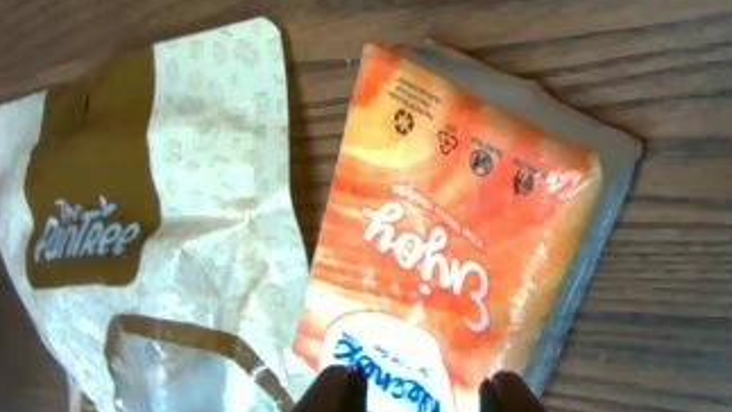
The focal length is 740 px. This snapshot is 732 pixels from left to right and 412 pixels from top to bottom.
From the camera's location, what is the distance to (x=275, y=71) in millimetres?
181

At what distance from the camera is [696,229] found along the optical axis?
13.0 cm

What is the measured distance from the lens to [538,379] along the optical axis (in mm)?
142

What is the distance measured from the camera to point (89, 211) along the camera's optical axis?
224 millimetres

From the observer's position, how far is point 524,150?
0.391 feet

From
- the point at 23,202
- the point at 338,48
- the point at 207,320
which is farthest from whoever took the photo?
the point at 23,202

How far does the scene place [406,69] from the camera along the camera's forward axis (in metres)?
0.130

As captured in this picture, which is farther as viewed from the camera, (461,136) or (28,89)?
(28,89)

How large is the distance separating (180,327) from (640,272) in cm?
11.7

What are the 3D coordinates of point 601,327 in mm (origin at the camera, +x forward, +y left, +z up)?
(148, -48, -24)

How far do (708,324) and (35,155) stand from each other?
207 millimetres

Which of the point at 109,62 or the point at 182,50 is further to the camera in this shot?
the point at 109,62

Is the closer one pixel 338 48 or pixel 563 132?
pixel 563 132

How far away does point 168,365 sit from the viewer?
0.658 feet

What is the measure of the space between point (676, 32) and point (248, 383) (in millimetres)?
140

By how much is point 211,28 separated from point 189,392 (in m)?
0.097

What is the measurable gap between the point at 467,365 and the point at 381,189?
0.115ft

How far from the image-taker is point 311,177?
0.188 metres

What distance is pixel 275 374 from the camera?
7.94 inches

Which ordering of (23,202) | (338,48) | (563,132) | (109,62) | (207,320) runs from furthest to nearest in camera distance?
(23,202)
(109,62)
(207,320)
(338,48)
(563,132)

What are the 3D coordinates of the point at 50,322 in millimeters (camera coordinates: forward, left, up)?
(238, 96, -35)

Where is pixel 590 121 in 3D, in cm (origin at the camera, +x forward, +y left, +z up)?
(13.4, -4.2, 1.6)

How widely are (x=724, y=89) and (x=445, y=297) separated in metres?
0.060
